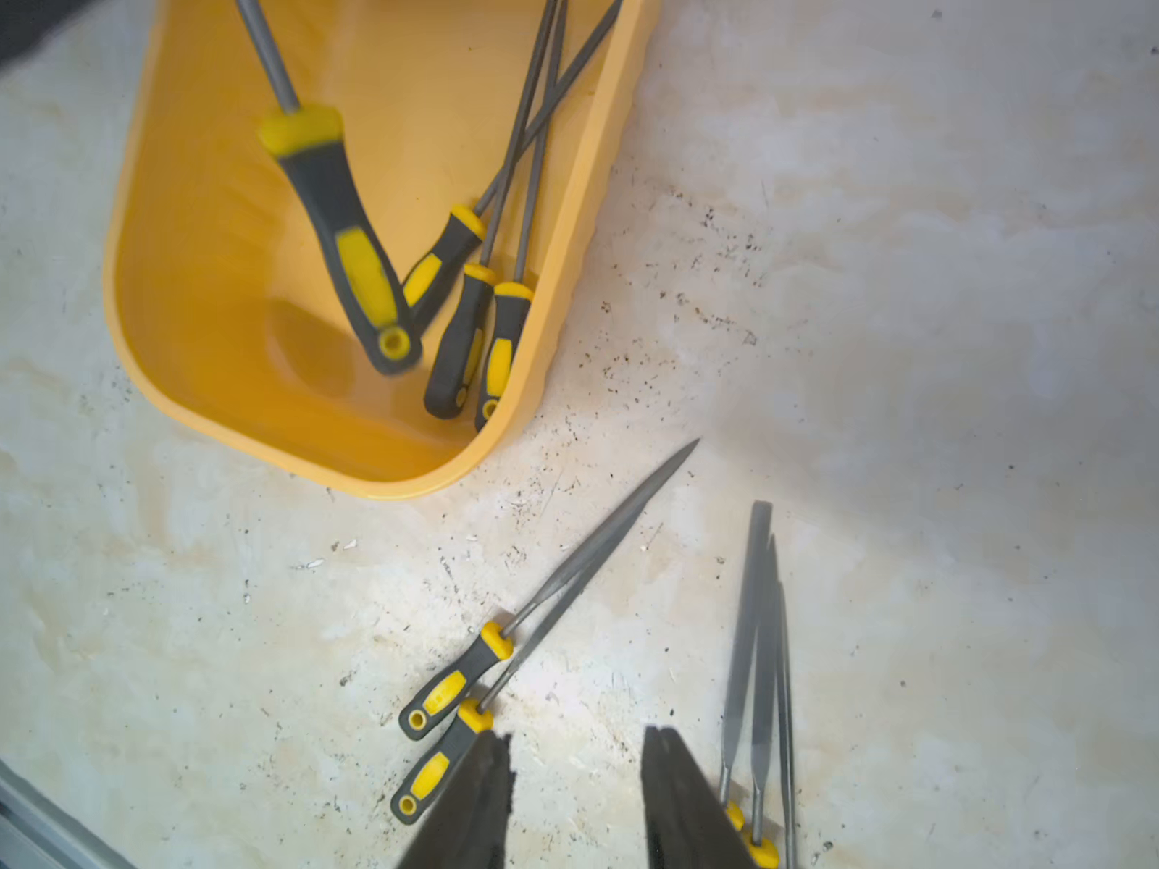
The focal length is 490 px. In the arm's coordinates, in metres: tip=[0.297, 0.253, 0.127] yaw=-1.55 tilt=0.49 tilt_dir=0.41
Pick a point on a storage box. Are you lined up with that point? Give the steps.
Storage box: at (141, 300)
Going straight down, the gripper lands at: (636, 577)
Offset right in the picture ≈ -0.187 m
Offset up in the picture ≈ 0.104 m
Picture right, in the arm's axes = (cos(yaw), sin(yaw)) = (cos(-1.55), sin(-1.55)) = (0.021, -1.000)
Picture up, in the arm's axes = (-sin(yaw), cos(yaw)) = (1.000, 0.021)
Move = offset right × picture right + offset up × picture up = -0.187 × (0.021, -1.000) + 0.104 × (1.000, 0.021) = (0.100, 0.189) m
New position = tip + move = (0.297, 0.253) + (0.100, 0.189) = (0.397, 0.442) m
Length of the move = √(0.100² + 0.189²) = 0.214 m
Lined up (within 0.02 m)? 0.214 ≥ 0.02, so no
